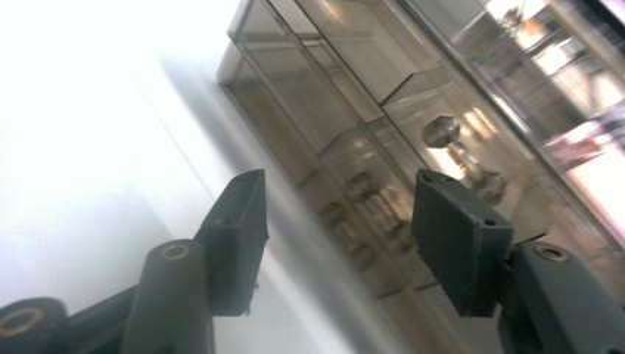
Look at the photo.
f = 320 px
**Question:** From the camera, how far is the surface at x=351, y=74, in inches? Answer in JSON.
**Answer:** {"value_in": 5.3}

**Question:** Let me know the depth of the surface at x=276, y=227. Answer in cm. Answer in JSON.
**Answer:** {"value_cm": 16.1}

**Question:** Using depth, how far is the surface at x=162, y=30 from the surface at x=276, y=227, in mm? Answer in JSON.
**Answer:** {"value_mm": 138}

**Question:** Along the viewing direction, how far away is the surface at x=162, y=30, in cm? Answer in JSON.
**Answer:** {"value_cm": 19.1}

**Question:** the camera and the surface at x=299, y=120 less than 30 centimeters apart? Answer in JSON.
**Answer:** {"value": true}

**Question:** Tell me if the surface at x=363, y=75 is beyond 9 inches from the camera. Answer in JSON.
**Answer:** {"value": false}

